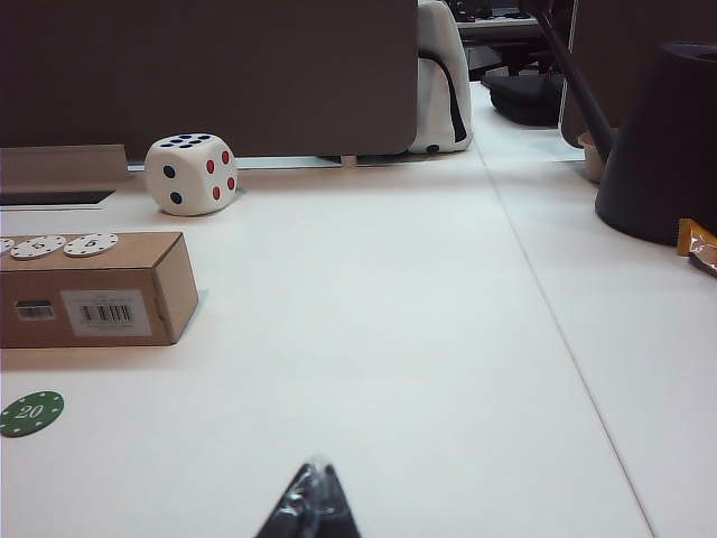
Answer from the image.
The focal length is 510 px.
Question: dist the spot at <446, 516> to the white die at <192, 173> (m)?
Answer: 0.474

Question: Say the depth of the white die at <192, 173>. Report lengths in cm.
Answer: 59.0

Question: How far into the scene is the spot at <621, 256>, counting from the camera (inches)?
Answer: 19.1

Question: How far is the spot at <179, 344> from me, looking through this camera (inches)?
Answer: 15.4

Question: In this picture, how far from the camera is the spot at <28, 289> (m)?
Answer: 0.372

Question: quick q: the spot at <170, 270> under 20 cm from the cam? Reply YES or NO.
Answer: NO

